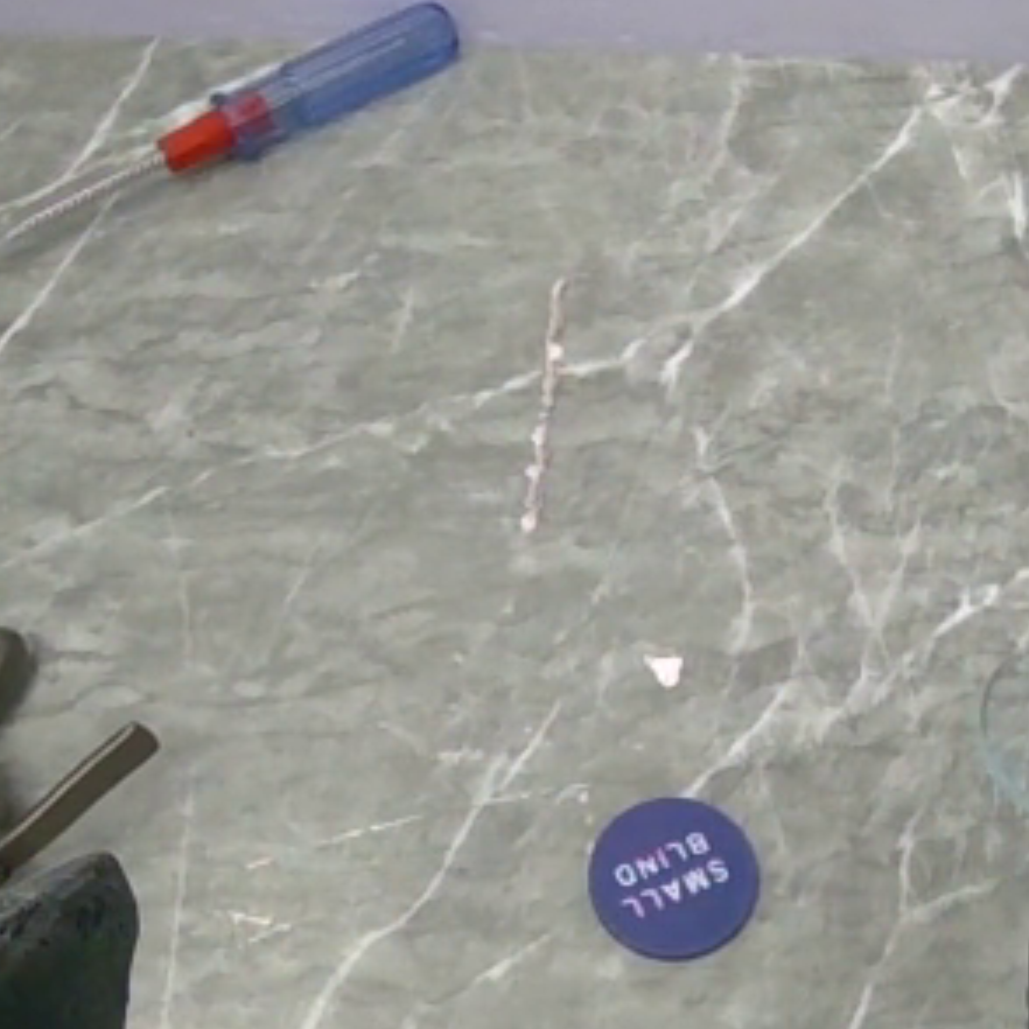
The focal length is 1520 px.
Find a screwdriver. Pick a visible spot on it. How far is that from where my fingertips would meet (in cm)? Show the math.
Where the fingertips would meet: at (577, 894), depth ≈ 14.9 cm
Screwdriver: at (379, 57), depth ≈ 56.2 cm
Forward = object depth − fingertip depth = 56.2 − 14.9 = 41.3 cm
Right of the fingertips ≈ -9.1 cm
Down from the fingertips ≈ -26.4 cm
Distance = √(forward² + right² + down²) = √(41.3² + (-9.1)² + (-26.4)²) = 49.9 cm
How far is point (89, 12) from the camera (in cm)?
58.0
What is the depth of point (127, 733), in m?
0.43
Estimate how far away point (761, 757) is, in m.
0.45
